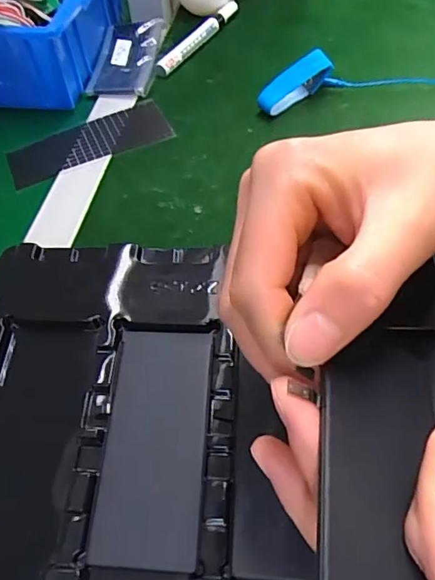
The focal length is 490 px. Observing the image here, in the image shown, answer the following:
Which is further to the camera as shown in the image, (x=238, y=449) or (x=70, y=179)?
(x=70, y=179)

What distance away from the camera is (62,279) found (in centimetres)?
28.0

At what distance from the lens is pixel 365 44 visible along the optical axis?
511 mm

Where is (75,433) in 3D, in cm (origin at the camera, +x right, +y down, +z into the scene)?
(-6.9, 6.9, 23.9)

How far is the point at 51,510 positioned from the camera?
0.221m

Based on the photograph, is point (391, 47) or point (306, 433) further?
point (391, 47)

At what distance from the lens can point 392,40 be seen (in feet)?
1.695

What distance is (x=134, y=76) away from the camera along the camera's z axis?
0.486 m

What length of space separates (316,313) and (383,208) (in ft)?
0.133

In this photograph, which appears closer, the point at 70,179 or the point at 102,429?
the point at 102,429

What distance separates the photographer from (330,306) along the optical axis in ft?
0.469

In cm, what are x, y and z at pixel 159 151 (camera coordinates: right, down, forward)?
(-5.1, -12.4, 43.7)

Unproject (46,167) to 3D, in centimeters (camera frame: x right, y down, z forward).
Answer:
(-16.1, -11.5, 46.0)

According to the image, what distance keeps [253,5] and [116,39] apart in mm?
164

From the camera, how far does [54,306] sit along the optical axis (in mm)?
271

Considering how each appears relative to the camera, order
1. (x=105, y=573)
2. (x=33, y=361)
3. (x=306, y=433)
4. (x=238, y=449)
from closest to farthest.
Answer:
(x=306, y=433) < (x=105, y=573) < (x=238, y=449) < (x=33, y=361)

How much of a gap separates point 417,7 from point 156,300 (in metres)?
0.488

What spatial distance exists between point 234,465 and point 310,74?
35.1cm

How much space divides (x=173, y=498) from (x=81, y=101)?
398 millimetres

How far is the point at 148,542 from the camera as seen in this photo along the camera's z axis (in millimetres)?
214

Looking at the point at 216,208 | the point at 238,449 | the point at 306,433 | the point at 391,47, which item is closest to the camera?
the point at 306,433

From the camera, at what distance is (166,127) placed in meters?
0.450
